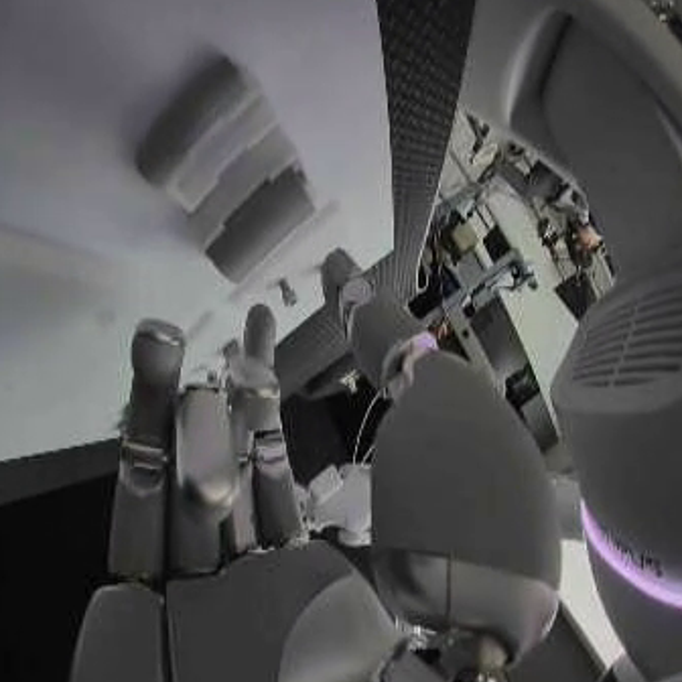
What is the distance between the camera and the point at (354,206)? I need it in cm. Close to 23.1 cm.
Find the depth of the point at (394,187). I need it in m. It's about 0.253 m away.
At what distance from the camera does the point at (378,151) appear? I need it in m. Estimated at 0.191 m.
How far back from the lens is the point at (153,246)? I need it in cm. 12.7 cm.
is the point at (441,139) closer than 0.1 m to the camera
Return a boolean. False
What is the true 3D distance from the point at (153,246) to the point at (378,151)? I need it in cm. Approximately 16.2 cm.
